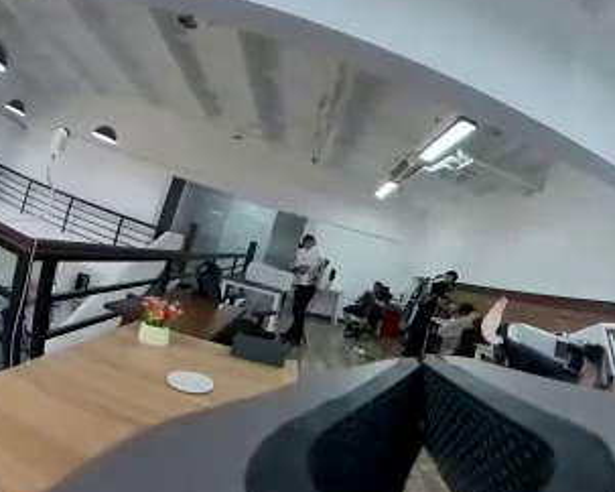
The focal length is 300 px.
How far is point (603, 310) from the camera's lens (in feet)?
6.429

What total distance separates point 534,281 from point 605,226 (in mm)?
1129

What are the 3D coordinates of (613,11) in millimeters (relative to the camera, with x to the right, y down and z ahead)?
(1822, -1496, 928)

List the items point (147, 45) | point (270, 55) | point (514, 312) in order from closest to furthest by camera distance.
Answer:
point (514, 312)
point (270, 55)
point (147, 45)

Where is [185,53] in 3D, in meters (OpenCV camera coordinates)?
(-2.158, -2.973, 4.560)

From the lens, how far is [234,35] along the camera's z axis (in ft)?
11.862

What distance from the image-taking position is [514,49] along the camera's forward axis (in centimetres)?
109.3

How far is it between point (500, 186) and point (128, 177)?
7836mm

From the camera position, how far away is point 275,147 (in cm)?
707.9

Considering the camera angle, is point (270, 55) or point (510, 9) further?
point (270, 55)

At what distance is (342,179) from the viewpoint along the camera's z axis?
696.6 centimetres

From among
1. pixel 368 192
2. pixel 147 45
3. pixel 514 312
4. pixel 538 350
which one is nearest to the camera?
pixel 538 350

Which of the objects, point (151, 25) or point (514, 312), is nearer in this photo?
point (514, 312)

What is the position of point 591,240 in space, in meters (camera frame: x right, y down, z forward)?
(2.722, 0.040, 2.153)

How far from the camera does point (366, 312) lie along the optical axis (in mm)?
5706

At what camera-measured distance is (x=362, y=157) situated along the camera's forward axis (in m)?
5.765

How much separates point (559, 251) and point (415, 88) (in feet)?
9.051

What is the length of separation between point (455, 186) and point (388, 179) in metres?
1.279

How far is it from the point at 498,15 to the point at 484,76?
487 mm

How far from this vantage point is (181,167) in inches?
278.27

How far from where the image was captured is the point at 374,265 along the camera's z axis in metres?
6.700

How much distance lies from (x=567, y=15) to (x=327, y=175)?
236.09 inches

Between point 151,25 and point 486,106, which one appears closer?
point 486,106
